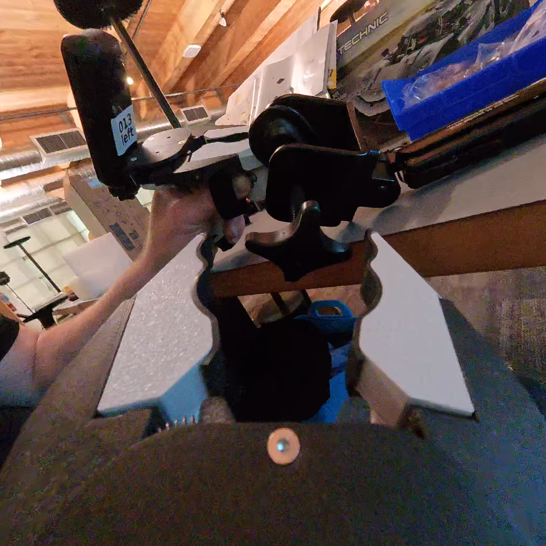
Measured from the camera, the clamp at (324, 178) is 0.167 m away.
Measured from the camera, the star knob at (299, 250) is 0.140 m away.
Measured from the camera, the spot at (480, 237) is 0.122 m away.
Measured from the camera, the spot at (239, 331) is 0.573 m away.
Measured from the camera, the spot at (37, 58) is 3.483 m away.
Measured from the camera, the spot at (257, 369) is 0.500 m away.
